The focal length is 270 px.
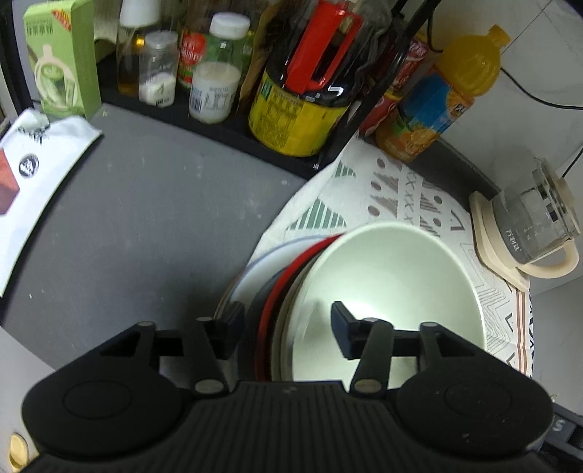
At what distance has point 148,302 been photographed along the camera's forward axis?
21.4cm

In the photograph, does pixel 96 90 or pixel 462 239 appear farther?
pixel 462 239

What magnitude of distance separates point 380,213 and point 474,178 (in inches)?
11.73

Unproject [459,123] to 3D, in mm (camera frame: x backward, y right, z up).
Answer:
(-388, 312, 220)

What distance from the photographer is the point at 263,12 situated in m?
0.195

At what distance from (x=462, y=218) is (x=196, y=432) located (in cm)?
50.2

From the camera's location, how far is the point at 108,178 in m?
0.240

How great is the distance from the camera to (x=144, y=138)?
0.273 metres

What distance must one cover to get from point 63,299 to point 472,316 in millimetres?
339

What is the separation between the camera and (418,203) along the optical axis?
1.266ft

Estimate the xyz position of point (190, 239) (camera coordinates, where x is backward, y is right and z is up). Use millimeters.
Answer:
(-249, -95, 4)

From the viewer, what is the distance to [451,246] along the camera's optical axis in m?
0.374

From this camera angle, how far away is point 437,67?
26.9cm

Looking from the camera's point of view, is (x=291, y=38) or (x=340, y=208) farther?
(x=340, y=208)

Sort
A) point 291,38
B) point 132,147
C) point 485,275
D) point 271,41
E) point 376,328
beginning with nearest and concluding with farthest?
point 376,328
point 291,38
point 271,41
point 132,147
point 485,275

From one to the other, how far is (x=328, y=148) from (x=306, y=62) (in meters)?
0.104

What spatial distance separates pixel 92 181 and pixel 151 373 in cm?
26.6

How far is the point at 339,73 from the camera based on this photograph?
0.725ft

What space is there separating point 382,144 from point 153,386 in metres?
0.435

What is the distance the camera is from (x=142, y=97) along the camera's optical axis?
10.45 inches

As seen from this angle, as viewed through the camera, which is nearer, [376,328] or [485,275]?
[376,328]

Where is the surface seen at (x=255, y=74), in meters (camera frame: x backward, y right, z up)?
(-0.268, -0.038, 0.196)

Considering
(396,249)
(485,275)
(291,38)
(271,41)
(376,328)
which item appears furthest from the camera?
(485,275)
